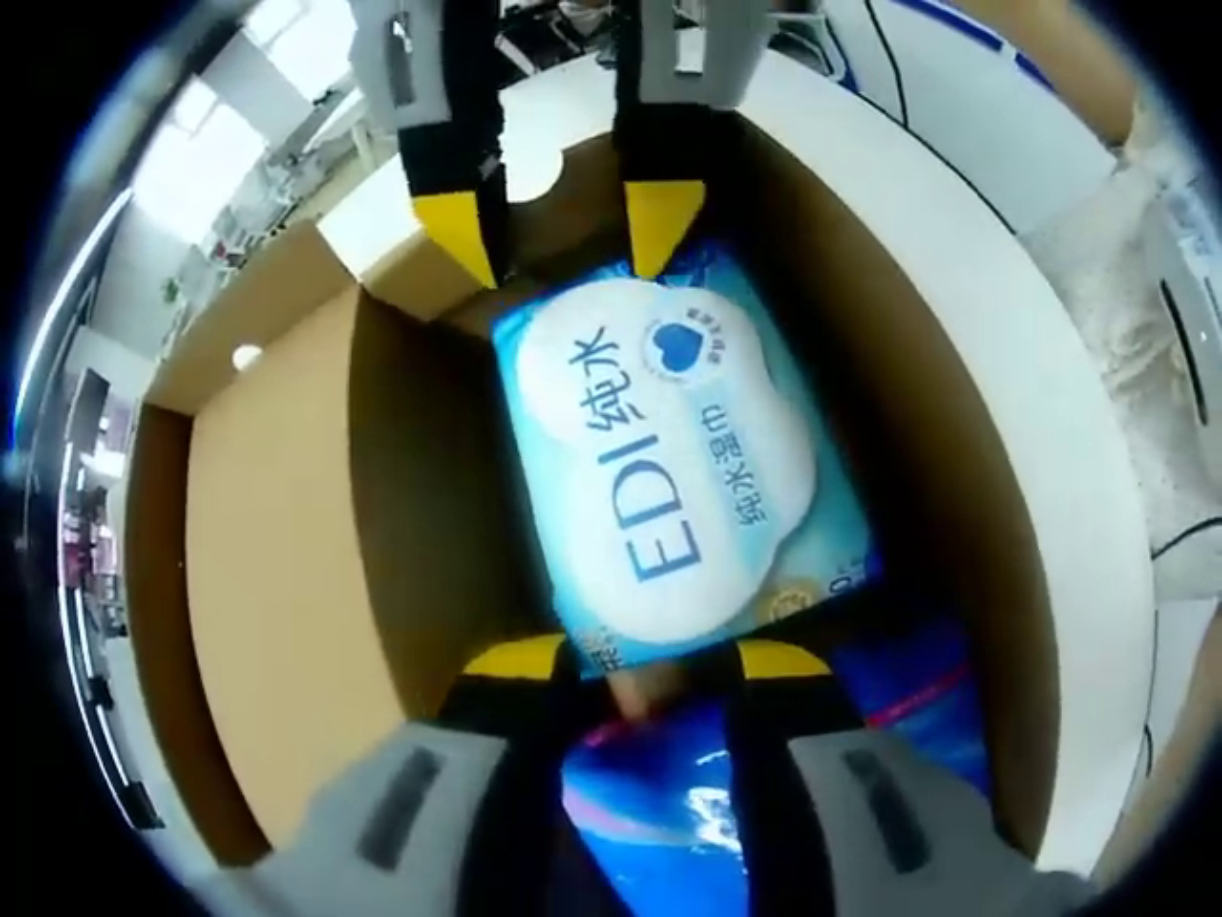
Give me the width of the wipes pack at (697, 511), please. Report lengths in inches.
around 4in
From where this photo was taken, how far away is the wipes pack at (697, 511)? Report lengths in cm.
around 10cm
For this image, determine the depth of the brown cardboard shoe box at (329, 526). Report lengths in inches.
around 3in
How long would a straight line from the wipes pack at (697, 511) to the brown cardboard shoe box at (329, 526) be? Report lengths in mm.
around 104mm
